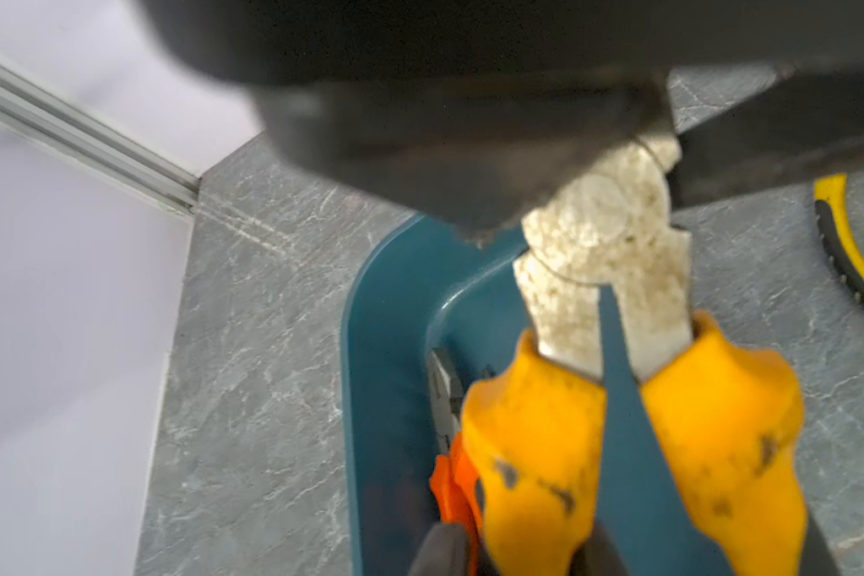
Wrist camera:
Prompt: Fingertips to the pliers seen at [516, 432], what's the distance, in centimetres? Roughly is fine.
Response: 3 centimetres

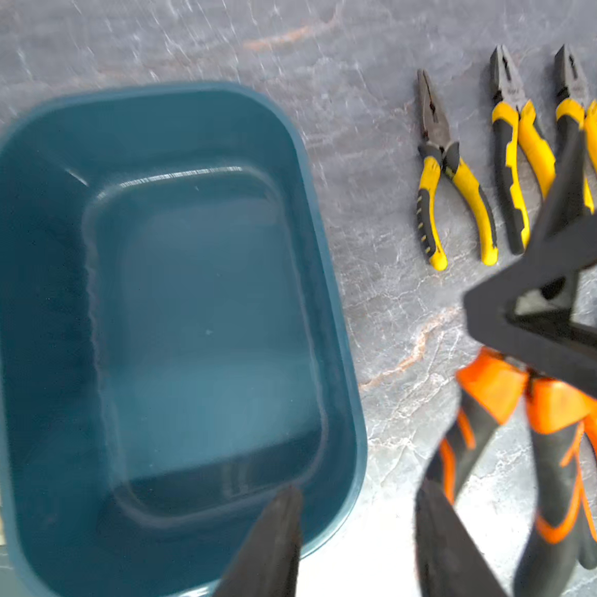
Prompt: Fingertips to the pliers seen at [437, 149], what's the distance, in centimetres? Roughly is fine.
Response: 25 centimetres

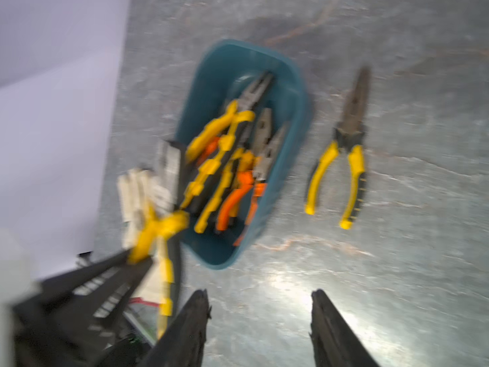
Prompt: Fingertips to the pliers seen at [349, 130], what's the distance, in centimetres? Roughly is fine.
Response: 20 centimetres

